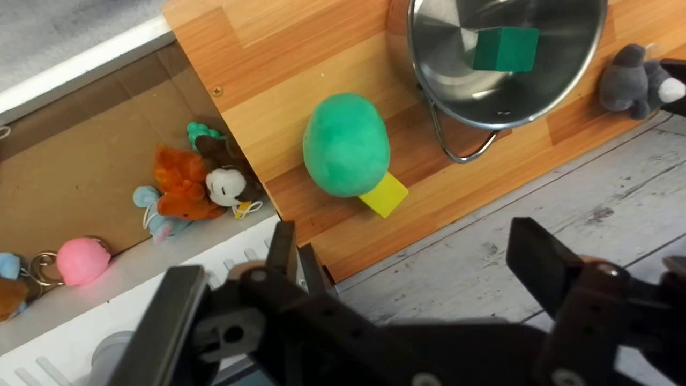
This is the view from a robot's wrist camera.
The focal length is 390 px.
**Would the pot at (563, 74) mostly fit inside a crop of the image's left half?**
No

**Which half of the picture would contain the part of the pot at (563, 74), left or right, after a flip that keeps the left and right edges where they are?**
Right

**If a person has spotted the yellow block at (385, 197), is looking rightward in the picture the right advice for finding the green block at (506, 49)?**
Yes

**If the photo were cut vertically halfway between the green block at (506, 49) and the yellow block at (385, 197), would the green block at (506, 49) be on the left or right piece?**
Right

